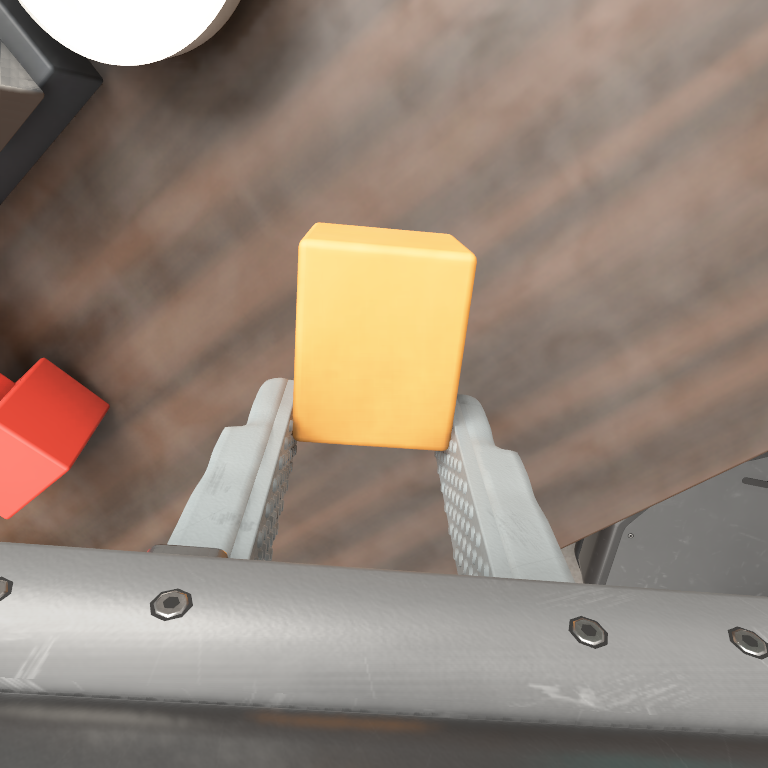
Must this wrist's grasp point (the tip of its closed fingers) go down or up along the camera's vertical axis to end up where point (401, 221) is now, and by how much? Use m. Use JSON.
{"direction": "up", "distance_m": 0.086}

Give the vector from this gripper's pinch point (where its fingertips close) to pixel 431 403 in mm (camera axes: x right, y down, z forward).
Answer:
(16, -5, -26)

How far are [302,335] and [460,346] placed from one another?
0.037m

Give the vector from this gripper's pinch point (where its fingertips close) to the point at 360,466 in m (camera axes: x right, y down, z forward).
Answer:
(-0.009, 0.037, 0.154)

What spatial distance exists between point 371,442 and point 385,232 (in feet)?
0.179

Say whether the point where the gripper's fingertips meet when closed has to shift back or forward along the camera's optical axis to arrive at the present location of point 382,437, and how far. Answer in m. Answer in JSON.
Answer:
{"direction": "back", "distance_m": 0.023}

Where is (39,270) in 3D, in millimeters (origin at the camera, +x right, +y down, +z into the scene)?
(-191, -63, 314)

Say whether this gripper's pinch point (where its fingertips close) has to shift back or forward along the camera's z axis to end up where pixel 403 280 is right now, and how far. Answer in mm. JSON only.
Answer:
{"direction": "back", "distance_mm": 37}

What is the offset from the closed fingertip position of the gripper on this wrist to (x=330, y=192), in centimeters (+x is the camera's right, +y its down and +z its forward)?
(-2.1, -10.1, 10.5)

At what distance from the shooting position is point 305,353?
0.132 metres

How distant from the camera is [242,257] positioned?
0.289m

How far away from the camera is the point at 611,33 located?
226 millimetres

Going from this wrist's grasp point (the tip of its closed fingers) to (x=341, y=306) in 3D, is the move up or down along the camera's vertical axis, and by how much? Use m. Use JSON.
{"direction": "up", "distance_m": 0.027}

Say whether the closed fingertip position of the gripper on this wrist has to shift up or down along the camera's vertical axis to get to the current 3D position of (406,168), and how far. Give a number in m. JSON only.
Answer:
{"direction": "up", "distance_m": 0.108}

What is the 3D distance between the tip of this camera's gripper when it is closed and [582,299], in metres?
0.147

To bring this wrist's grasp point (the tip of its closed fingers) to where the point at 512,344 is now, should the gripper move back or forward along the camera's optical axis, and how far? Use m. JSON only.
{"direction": "forward", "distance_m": 0.113}

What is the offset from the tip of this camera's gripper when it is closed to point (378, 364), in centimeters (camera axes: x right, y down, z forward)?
(0.3, -1.4, -3.0)

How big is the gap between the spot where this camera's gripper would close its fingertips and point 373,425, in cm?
2.4

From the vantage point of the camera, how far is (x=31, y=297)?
12.64 inches
